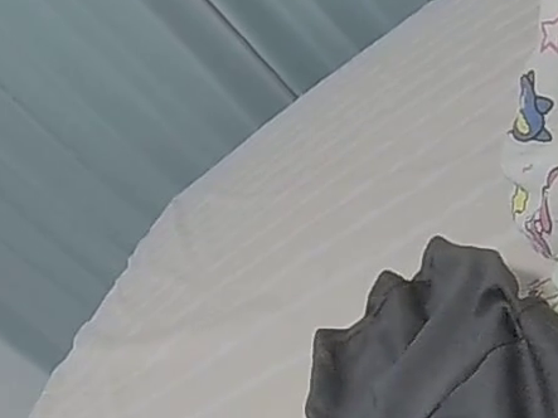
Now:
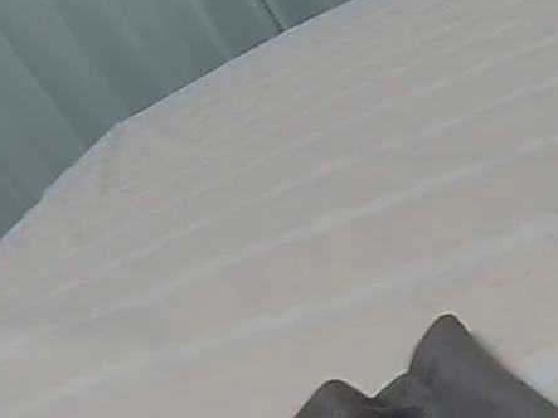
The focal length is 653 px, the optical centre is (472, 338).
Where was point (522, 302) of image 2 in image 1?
[473, 226]
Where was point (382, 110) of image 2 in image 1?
[389, 145]
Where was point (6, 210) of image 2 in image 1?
[80, 293]
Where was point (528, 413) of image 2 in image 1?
[466, 254]
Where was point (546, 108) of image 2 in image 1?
[485, 124]
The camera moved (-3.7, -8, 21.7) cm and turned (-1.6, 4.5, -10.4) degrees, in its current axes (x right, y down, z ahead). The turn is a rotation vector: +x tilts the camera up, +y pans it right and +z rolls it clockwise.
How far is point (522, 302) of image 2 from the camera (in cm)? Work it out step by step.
Match in image 1: (473, 226)
Lens distortion: small
Corrected for the turn = (473, 226) rotated by (1.6, -4.5, 10.4) degrees = (444, 204)
Shift in y = 204 - 302 = -98 px
Pixels from centre = 204 - 338 = -134 px
Depth = (focal length · move down - pixels from centre · move ahead) / shift = (653 · (-8) - (-134) · 21.7) / (-98) = (-5224 - (-2907.8)) / (-98) = -2316.2 / (-98) = 23.6 cm
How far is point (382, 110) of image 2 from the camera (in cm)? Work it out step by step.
Match in image 1: (389, 145)
Lens distortion: too large to triangulate
Depth ≈ 46.3 cm
